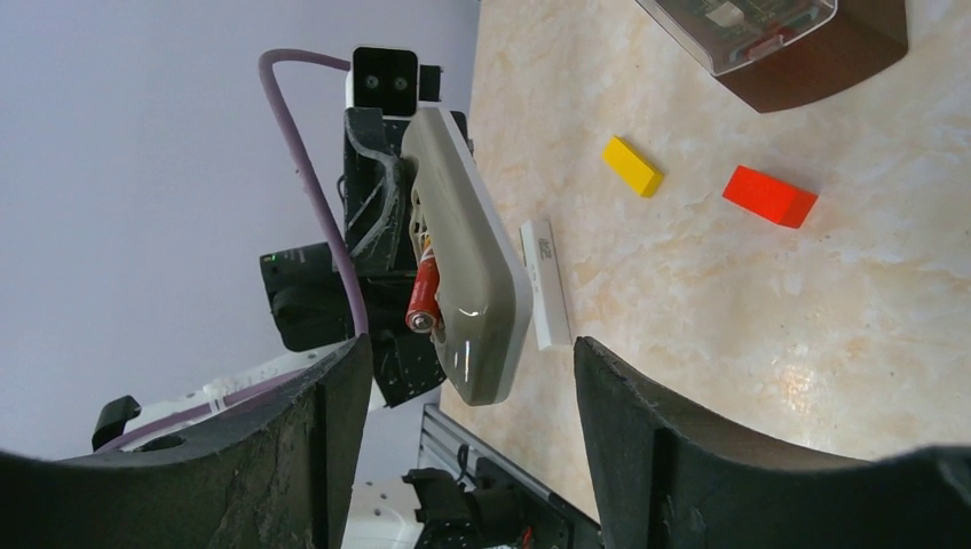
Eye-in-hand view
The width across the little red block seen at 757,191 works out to 2.5 cm.
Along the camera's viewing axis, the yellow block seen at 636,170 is 45.7 cm out.
